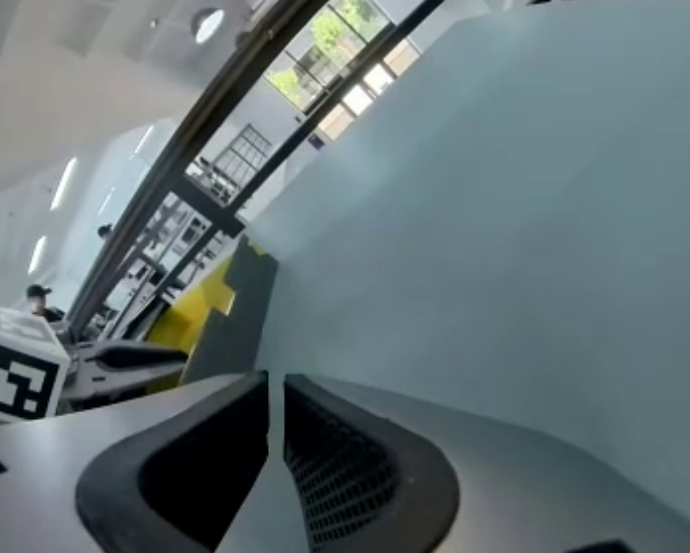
Prompt: From this vantage point, how far off is the point at 140,4?
Response: about 8.2 feet

Prompt: From this vantage point, how far off is the point at 364,46?
Response: about 17.7 feet

Prompt: From this vantage point, how far off is the point at 474,199?
Response: about 0.6 feet

